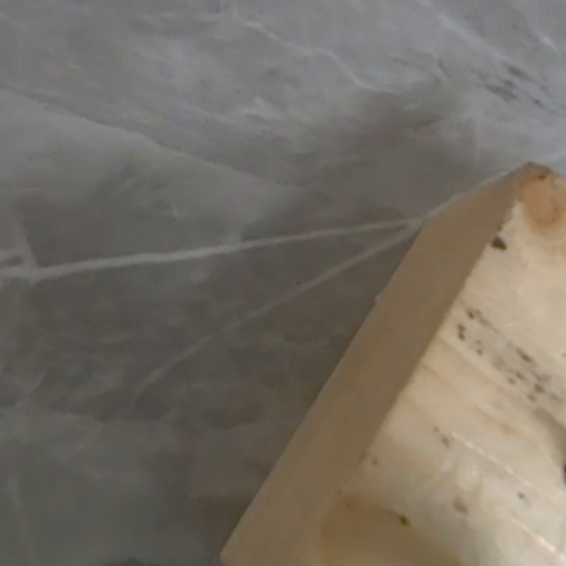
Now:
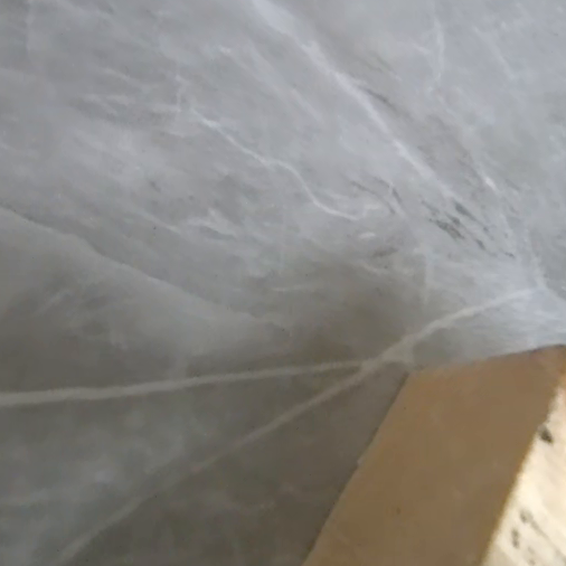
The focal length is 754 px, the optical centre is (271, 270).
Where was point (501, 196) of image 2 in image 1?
[561, 53]
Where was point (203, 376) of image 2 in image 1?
[256, 239]
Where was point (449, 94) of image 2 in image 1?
out of view
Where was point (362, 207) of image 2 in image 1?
[406, 80]
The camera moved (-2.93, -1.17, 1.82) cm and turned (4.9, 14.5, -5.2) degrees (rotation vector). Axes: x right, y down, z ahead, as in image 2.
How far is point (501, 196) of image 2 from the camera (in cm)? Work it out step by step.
In image 1: (561, 53)
Lens distortion: small, but non-square pixels can throw off triangulation
Depth by eye ~ 17.7 cm
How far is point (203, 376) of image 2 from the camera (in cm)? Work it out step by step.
In image 1: (256, 239)
Lens distortion: small, but non-square pixels can throw off triangulation
Depth by eye ~ 12.7 cm
